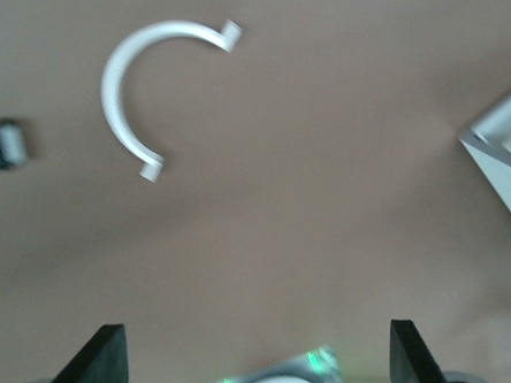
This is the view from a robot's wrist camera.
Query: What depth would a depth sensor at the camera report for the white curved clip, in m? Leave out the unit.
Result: 0.465
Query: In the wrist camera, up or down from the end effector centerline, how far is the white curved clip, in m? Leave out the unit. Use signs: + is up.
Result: 0.170
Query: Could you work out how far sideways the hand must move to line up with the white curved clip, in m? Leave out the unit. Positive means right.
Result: -0.132
